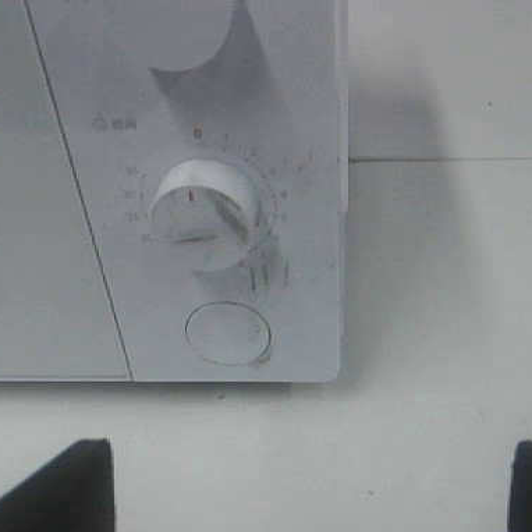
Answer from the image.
1. Suppose the wrist-camera picture is spun 180 degrees. Of the knob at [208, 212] or the small round button at [229, 334], which ends up closer to the image's bottom?
the knob
2. If this image were displayed mirrored, would the part of the microwave at [109, 180] show up on the right or left half?
right
